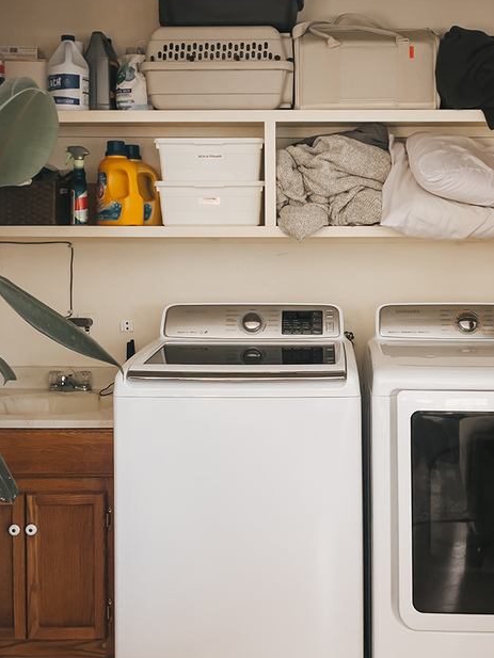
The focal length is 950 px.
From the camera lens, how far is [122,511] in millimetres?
2534

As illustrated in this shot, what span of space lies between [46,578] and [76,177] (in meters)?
1.27

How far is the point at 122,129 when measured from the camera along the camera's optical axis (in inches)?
129

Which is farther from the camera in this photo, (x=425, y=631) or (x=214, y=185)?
(x=214, y=185)

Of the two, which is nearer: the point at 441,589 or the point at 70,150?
the point at 441,589

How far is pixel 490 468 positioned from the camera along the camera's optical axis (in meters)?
2.50

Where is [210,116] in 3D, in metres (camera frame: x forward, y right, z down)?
(2.95, -0.11, -0.64)

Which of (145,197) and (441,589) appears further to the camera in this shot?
(145,197)

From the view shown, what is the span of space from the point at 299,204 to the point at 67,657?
1.55 metres

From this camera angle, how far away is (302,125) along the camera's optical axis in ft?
10.5

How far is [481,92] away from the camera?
288 cm

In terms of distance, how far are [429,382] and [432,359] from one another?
0.18 metres

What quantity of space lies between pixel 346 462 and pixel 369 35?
1366 mm

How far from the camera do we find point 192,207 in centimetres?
299

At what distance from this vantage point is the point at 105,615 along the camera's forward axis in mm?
2814

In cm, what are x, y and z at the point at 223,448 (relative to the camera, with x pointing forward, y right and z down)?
(251, -6, 32)

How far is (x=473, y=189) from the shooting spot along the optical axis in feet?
9.23

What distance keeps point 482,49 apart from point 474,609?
1640mm

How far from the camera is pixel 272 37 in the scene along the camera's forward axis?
2.97 meters

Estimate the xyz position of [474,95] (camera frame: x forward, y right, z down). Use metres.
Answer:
(2.89, 0.69, -0.70)

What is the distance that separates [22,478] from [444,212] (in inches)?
58.3
